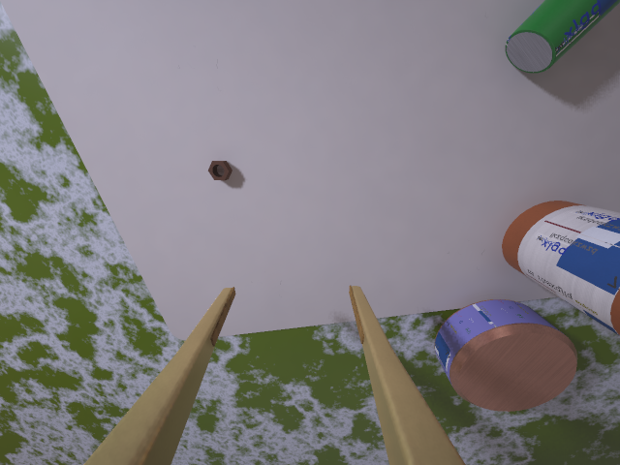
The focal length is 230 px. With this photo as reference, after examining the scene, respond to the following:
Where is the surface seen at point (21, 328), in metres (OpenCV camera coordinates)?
(-0.296, 0.099, 0.234)

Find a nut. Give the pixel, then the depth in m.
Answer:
(214, 170), 0.160 m

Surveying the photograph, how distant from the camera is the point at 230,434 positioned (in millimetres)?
271

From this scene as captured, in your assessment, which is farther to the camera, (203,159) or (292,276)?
(292,276)

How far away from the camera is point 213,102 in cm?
14.9

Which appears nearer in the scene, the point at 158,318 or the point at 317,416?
the point at 158,318

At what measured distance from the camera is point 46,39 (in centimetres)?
14.3

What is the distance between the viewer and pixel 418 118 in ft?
0.47

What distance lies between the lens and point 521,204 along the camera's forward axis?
0.16m

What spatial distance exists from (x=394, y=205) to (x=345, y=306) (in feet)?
0.31

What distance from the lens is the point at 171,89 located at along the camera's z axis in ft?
0.49

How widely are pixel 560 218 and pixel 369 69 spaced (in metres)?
0.14

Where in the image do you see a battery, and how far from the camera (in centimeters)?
(553, 32), 10.5 centimeters

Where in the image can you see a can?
(505,356)

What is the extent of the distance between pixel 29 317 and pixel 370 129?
0.36 metres

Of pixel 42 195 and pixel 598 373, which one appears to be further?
pixel 598 373

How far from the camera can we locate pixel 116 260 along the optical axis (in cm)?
19.7

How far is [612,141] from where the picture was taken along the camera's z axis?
0.14 metres

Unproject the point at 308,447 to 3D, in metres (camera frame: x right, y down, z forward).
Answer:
(-0.002, 0.252, 0.268)

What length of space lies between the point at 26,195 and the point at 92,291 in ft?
0.30
